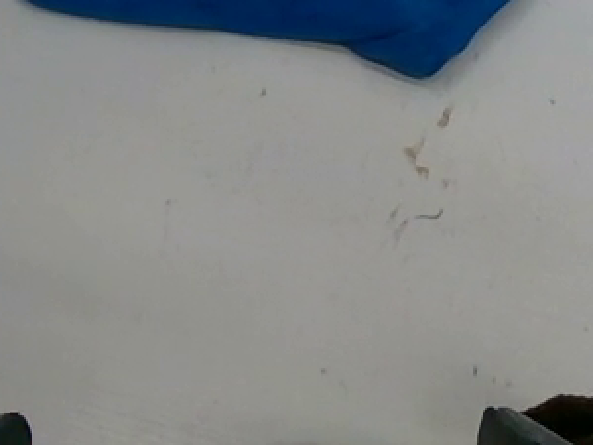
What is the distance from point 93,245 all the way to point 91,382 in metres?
0.075

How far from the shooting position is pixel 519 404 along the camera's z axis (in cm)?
37.8

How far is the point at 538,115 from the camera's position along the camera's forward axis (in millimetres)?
465

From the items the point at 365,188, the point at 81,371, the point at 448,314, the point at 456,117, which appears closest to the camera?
the point at 81,371

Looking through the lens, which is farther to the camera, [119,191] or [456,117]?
[456,117]

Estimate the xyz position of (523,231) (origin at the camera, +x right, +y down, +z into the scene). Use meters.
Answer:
(0.125, 0.005, 0.426)

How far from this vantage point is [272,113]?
1.476ft

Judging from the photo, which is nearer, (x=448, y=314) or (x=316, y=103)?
(x=448, y=314)

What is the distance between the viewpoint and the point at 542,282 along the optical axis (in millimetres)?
412

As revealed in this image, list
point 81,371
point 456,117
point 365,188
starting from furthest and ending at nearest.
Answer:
point 456,117 > point 365,188 > point 81,371

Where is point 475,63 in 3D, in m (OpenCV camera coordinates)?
(0.109, -0.096, 0.480)

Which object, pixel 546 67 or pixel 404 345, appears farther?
pixel 546 67

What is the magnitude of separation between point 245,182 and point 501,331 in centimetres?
15.9

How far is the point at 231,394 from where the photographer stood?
369mm

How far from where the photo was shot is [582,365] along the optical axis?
39.1 cm

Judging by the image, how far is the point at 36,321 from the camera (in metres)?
0.378

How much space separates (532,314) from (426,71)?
15.5 cm

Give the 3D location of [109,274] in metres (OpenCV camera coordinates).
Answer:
(-0.096, 0.027, 0.394)

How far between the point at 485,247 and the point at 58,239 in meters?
0.228

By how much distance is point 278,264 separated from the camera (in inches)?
15.93

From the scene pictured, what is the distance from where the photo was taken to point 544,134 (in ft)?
1.505

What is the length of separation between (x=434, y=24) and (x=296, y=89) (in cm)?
9.0

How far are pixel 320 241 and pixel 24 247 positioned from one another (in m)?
0.154
